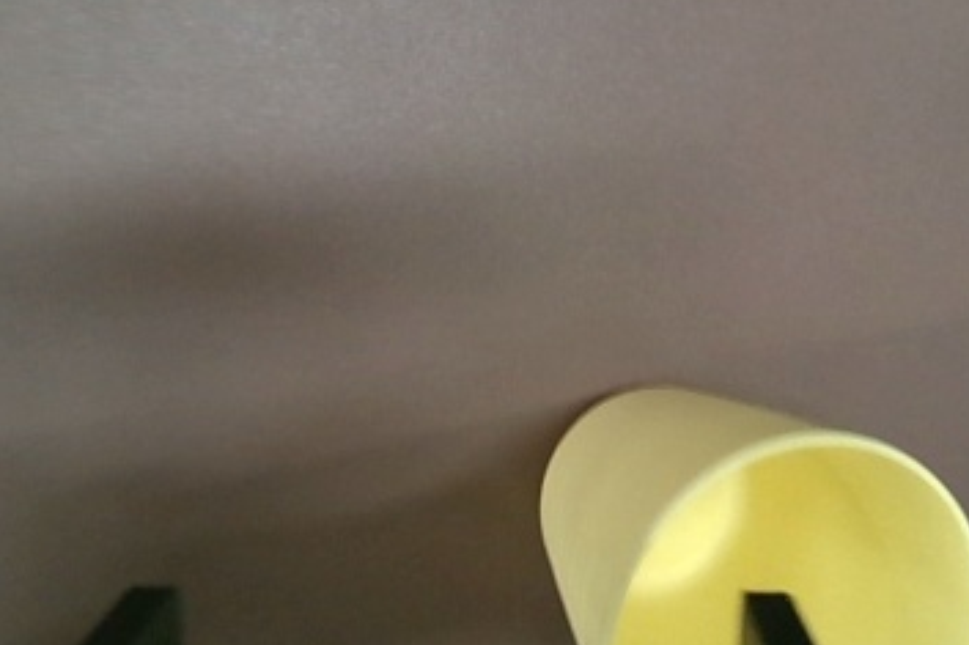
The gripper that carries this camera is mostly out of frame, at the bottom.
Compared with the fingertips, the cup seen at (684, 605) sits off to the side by 49 mm to the right.
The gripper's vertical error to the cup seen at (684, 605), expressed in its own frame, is 45 mm down.
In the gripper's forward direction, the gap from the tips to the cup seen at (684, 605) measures 101 mm.
